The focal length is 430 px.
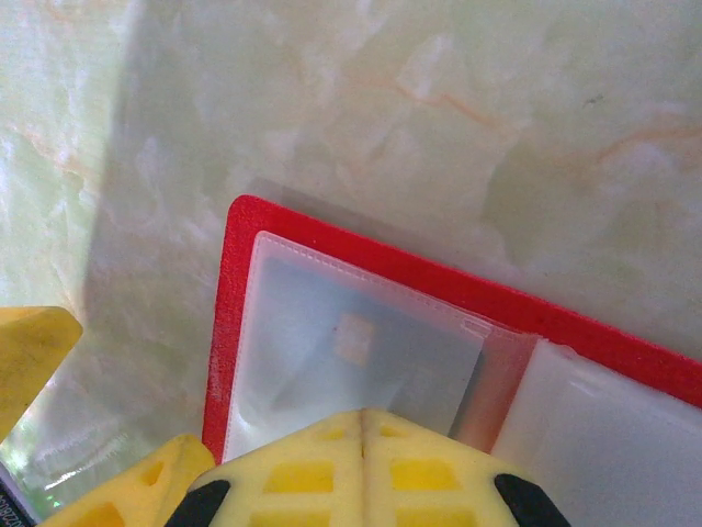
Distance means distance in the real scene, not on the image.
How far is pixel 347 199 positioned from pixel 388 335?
0.03 metres

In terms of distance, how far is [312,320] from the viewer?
10.0cm

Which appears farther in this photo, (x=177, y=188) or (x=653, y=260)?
(x=177, y=188)

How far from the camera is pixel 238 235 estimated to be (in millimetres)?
107

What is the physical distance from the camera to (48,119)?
0.16m

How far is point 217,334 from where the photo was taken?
0.395 feet

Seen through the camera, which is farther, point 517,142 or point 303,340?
point 303,340

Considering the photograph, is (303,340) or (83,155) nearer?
(303,340)

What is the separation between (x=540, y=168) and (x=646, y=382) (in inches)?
1.50

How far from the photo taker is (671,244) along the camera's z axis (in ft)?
0.21

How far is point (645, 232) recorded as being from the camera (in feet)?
0.22

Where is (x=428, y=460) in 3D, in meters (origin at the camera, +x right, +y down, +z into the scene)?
(0.012, 0.033, 0.071)

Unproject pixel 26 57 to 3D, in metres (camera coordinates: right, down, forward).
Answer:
(-0.124, -0.078, 0.160)

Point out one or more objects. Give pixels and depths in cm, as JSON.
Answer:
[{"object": "pale chip", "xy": [353, 337], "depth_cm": 9.4}]

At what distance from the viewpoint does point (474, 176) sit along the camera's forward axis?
0.260 feet

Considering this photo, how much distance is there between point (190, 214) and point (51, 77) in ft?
0.28

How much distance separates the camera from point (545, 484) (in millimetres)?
76

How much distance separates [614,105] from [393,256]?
45 mm
